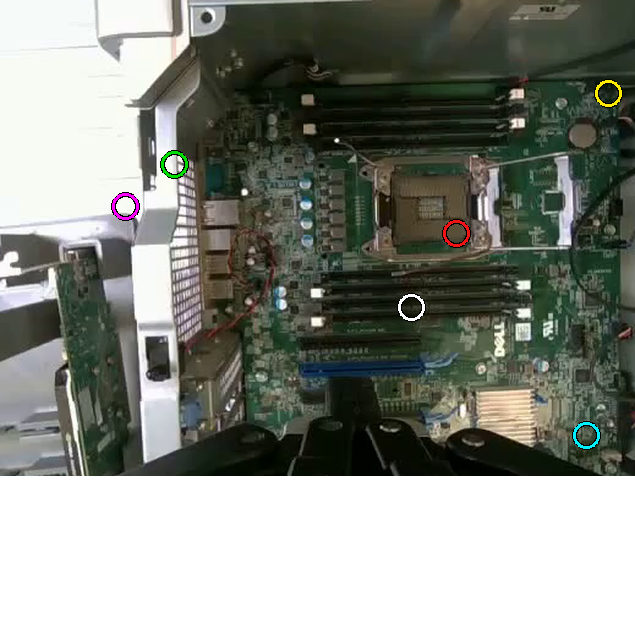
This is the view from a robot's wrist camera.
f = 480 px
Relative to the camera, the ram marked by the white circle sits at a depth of 357 mm.
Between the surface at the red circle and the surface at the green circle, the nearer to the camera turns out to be the surface at the green circle.
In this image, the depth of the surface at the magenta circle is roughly 379 mm.
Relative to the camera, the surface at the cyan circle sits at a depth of 358 mm.
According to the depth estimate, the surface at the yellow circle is 357 mm from the camera.
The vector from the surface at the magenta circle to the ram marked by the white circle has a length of 236 mm.
